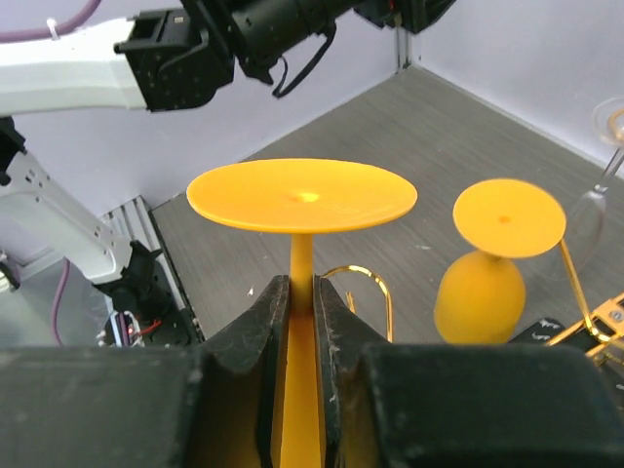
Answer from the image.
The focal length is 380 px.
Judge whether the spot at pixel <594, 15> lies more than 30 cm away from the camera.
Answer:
yes
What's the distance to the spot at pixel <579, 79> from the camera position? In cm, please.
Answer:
About 61.2 cm from the camera.
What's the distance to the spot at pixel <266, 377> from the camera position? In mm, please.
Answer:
About 62 mm.
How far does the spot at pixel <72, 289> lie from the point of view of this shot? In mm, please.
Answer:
I'd say 742 mm.
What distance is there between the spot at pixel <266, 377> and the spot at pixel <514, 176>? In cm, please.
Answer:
It comes to 71.4 cm.
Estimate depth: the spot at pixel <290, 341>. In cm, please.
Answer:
Approximately 12.9 cm.
